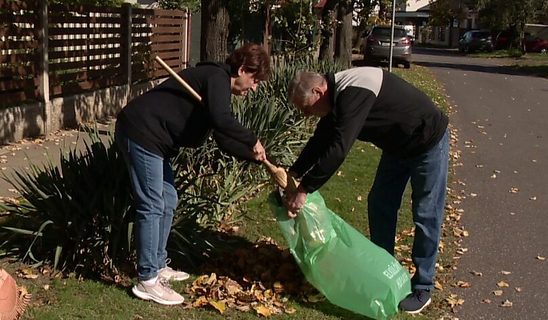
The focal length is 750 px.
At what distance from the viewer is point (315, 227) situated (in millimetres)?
4469

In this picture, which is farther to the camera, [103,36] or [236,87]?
[103,36]

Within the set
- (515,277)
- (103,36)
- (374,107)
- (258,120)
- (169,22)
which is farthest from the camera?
(169,22)

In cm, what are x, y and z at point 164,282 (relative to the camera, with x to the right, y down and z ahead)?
(-66, 74, 454)

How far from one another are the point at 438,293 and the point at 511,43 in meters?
49.3

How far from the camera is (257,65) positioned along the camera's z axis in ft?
14.1

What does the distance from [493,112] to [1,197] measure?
11768 mm

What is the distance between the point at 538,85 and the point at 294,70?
15.4 meters

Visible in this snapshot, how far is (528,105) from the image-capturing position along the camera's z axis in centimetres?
1729

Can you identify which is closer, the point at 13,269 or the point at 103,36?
the point at 13,269

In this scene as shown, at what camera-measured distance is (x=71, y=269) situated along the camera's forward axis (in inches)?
191

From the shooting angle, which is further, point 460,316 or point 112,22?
point 112,22

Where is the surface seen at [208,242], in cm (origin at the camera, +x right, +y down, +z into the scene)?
(-45, 56, 514)

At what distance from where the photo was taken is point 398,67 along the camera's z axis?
29000 millimetres

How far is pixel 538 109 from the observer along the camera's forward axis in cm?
1646

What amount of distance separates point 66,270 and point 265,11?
43.5 ft

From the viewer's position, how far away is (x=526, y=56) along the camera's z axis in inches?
1723

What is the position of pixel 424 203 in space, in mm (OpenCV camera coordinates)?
(907, 260, 4525)

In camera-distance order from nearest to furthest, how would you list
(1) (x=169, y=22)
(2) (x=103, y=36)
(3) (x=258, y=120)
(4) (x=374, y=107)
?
(4) (x=374, y=107), (3) (x=258, y=120), (2) (x=103, y=36), (1) (x=169, y=22)

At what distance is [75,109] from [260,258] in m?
6.52

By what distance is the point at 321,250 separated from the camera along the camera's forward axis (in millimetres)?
4466

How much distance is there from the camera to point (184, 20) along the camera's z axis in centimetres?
1599

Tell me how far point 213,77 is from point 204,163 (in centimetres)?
268
